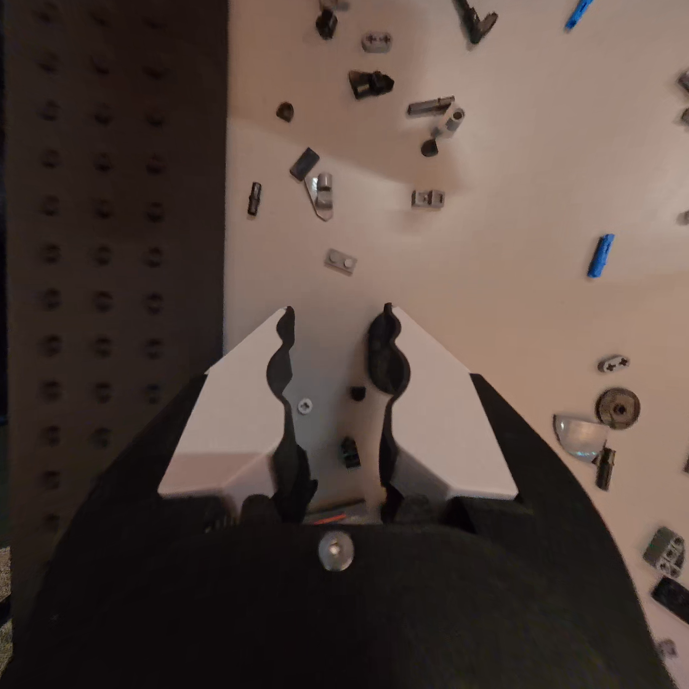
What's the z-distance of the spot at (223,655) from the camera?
4.0 centimeters
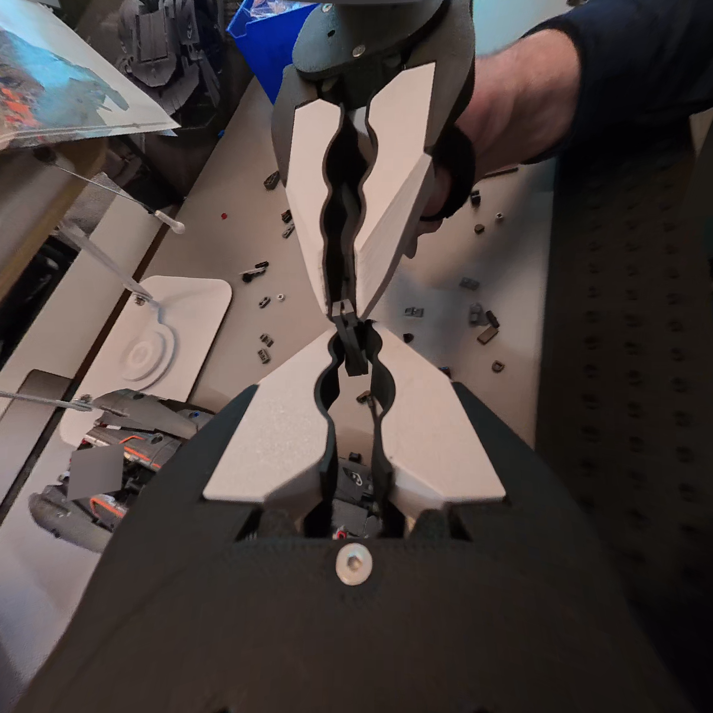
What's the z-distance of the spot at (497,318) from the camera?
25.9 centimeters
